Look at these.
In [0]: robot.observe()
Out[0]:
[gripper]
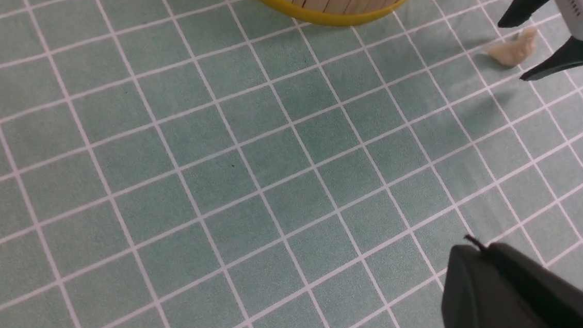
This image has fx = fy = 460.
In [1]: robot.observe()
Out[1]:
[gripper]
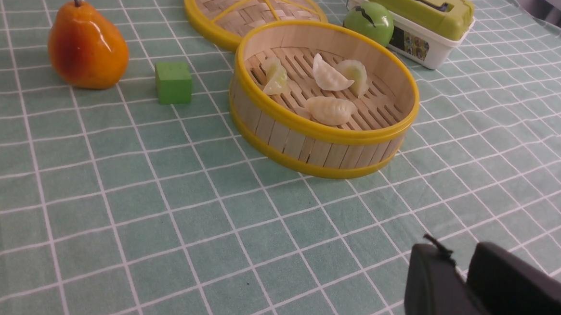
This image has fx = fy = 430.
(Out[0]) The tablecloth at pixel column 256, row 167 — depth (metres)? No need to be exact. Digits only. 0.36
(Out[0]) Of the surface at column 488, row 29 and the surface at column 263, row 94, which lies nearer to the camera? surface at column 263, row 94
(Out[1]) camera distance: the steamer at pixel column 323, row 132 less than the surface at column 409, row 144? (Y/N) Y
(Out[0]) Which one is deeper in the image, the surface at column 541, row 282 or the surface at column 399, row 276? surface at column 399, row 276
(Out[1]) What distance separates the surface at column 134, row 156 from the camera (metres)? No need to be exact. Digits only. 0.44
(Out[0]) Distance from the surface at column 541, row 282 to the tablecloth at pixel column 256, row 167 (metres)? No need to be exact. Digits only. 0.28
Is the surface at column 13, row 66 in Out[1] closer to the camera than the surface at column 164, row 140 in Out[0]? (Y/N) N
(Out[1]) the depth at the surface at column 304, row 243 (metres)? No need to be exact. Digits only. 0.41
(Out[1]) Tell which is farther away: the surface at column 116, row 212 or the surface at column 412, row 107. surface at column 412, row 107
